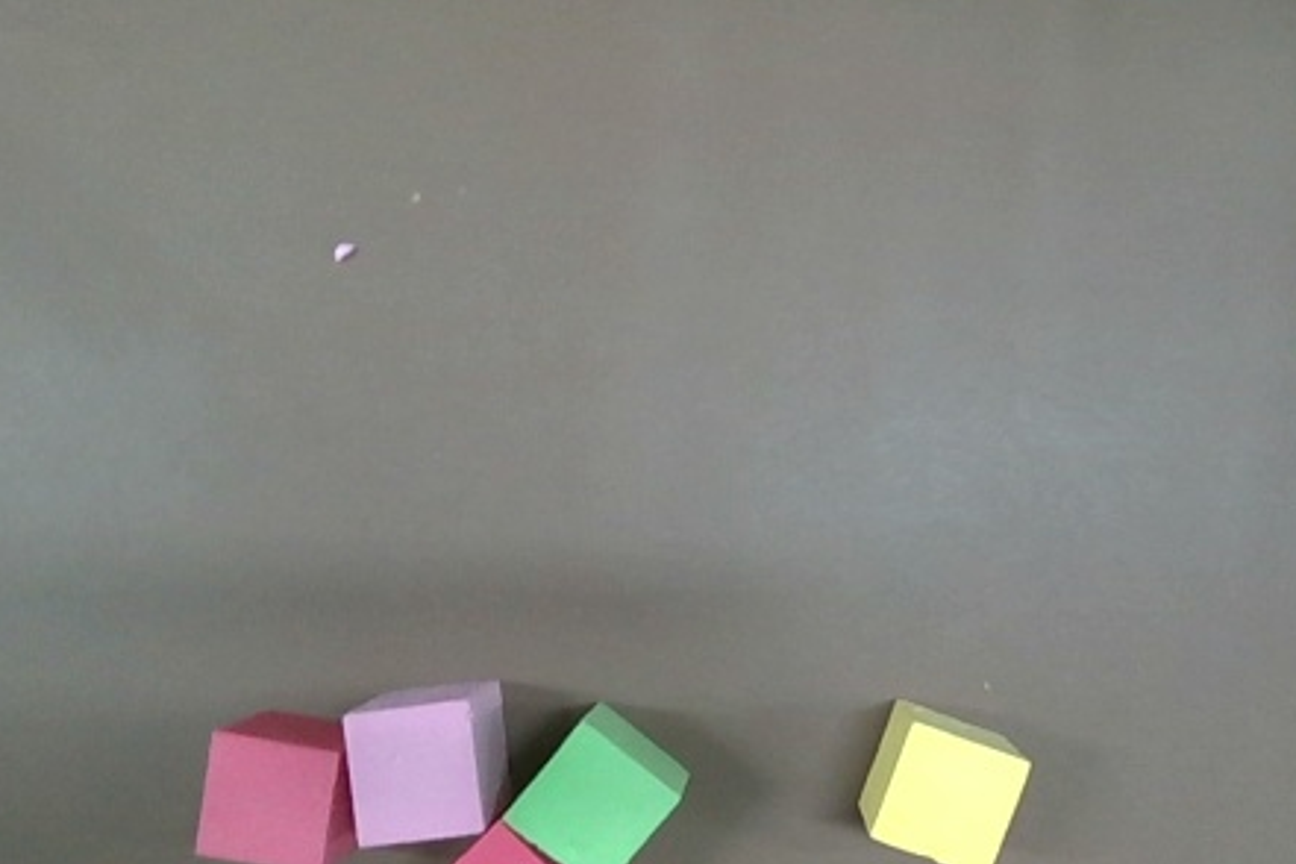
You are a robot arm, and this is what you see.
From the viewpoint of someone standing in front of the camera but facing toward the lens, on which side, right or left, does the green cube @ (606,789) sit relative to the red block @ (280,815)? left
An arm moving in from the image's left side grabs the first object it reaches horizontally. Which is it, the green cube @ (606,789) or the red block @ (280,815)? the red block
